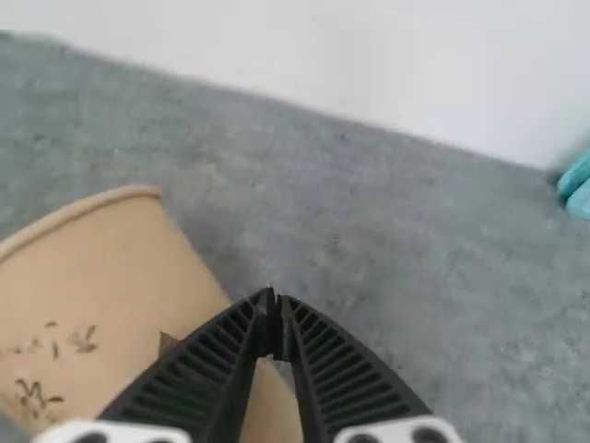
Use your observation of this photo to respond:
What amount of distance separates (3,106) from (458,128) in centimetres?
31.6

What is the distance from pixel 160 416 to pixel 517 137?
34.8 centimetres

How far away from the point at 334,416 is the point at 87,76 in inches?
10.88

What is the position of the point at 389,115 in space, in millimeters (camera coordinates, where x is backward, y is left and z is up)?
(-329, -67, 84)

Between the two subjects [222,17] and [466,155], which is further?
[466,155]

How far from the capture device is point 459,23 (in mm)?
277

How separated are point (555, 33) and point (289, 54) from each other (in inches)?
7.09

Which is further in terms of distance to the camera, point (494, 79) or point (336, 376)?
point (494, 79)

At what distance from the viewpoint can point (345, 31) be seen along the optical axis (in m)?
0.281

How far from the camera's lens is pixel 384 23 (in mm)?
277

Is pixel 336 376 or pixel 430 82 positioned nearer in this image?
pixel 336 376

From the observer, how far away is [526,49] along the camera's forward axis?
28.8 cm

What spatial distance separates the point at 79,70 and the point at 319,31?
16.0cm

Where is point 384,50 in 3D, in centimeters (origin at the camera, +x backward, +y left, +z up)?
(-29.0, -5.6, 11.9)

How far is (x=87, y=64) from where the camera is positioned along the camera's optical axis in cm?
27.5

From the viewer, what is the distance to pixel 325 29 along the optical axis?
280 millimetres

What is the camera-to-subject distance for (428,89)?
0.311 m

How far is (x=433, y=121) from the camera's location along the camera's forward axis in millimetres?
331

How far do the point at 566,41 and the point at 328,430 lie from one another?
0.315m

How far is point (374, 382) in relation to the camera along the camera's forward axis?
88 mm

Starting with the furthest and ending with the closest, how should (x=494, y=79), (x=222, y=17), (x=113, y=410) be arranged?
(x=494, y=79), (x=222, y=17), (x=113, y=410)

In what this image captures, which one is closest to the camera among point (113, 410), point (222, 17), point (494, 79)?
point (113, 410)

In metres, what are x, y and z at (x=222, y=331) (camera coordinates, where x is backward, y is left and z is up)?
(-0.104, 0.020, -0.027)
